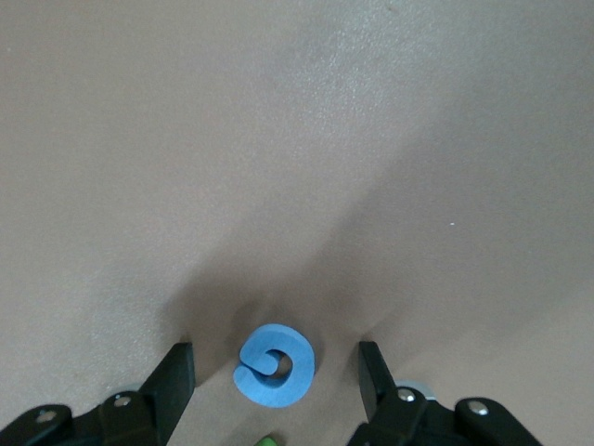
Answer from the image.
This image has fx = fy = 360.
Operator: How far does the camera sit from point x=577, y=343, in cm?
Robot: 15.1 centimeters
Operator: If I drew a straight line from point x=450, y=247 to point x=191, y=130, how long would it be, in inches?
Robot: 4.6 inches
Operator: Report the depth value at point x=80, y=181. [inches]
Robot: 5.8 inches
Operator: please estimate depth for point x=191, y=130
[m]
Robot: 0.146 meters
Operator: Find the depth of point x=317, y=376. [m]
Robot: 0.152 meters
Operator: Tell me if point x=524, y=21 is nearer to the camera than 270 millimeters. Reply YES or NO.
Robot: YES
